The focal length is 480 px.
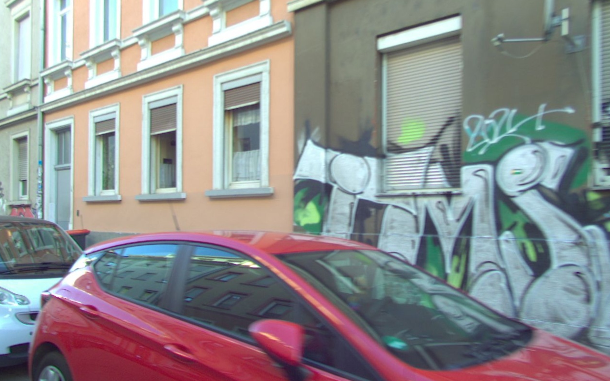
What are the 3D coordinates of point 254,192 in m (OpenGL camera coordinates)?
(-0.80, -0.04, -7.58)

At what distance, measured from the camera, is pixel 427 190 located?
5.97 metres

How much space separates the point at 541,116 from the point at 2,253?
6523mm

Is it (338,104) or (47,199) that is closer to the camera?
(338,104)

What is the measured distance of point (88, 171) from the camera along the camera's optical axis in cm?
1097

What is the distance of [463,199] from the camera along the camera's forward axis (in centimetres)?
573

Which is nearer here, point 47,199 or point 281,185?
point 281,185

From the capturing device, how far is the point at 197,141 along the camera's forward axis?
866 centimetres

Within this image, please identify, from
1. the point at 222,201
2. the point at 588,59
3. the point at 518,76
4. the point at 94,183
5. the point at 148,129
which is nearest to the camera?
the point at 588,59

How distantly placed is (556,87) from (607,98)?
0.47 m

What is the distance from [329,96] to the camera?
6937 mm

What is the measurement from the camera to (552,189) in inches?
204

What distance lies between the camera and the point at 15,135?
1365 centimetres

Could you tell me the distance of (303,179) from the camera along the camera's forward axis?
277 inches

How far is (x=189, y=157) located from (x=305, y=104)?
9.08ft

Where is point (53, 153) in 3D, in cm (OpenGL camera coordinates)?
(-671, 97, -1247)

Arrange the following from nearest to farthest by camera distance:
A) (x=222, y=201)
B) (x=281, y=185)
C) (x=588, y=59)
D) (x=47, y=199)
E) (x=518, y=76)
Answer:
1. (x=588, y=59)
2. (x=518, y=76)
3. (x=281, y=185)
4. (x=222, y=201)
5. (x=47, y=199)

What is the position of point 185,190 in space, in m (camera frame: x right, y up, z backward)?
(-2.23, 0.01, -8.81)

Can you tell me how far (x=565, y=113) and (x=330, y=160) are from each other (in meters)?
2.91

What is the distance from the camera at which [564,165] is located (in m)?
5.13

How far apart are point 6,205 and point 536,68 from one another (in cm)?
1415

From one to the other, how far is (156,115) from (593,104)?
7369 mm
